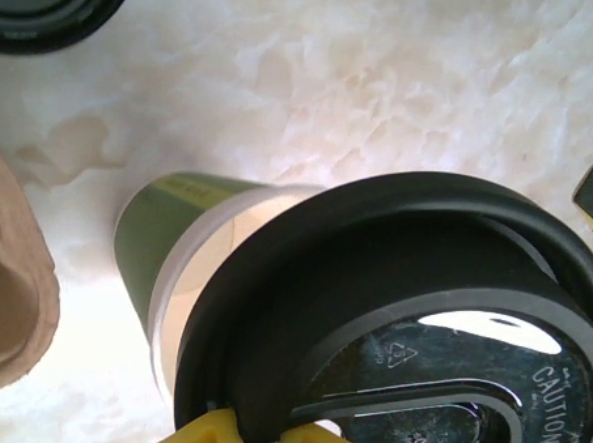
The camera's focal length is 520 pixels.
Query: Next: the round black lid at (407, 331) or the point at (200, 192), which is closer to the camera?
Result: round black lid at (407, 331)
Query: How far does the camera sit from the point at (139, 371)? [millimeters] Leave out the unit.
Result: 261
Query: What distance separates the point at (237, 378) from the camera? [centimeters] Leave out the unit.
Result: 8.3
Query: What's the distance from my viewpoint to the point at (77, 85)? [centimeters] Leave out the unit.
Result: 21.6
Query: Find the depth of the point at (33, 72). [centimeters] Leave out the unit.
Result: 20.5
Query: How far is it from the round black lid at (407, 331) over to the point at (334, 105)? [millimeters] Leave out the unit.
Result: 220
